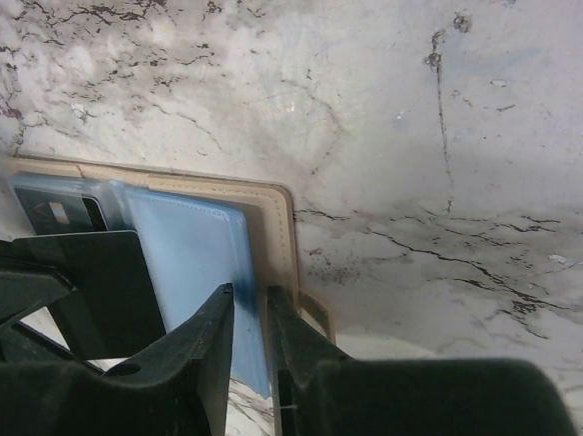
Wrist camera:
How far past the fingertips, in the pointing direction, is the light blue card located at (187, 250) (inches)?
0.7in
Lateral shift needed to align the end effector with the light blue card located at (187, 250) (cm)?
left: 2.5cm
